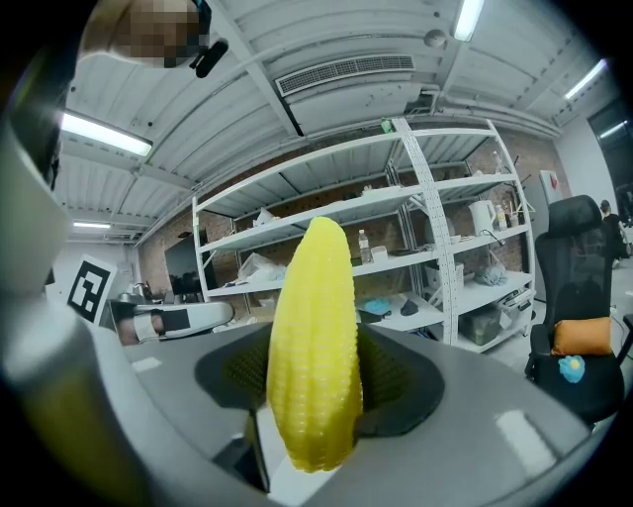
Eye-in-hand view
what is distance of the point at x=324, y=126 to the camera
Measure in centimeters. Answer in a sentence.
The camera sees the point at x=324, y=126 at a depth of 136.7 cm.
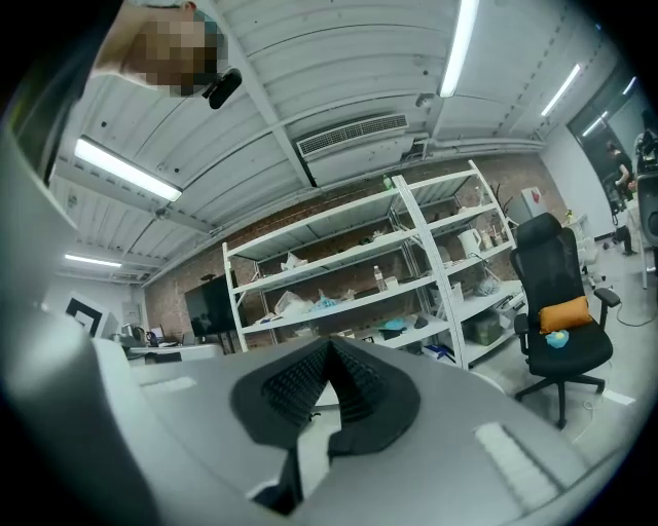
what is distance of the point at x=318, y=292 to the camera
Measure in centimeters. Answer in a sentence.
The camera sees the point at x=318, y=292 at a depth of 190.8 cm.
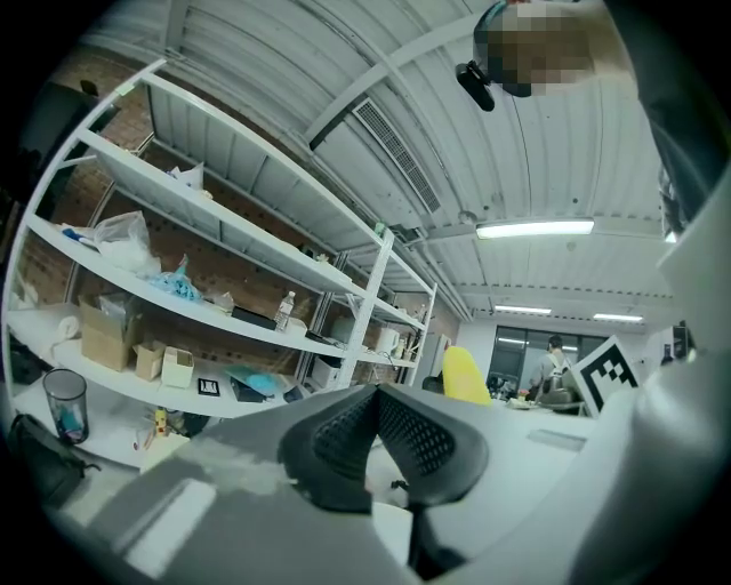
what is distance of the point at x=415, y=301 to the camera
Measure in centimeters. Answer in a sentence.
The camera sees the point at x=415, y=301 at a depth of 277.2 cm.
